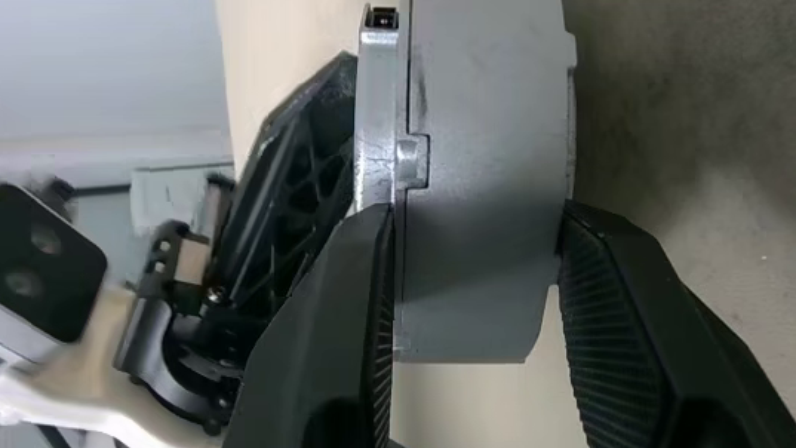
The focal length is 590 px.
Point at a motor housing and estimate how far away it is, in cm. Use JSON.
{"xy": [476, 140], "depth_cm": 8.7}
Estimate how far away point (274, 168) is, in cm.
14.0
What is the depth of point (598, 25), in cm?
12.3
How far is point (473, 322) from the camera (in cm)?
9.6
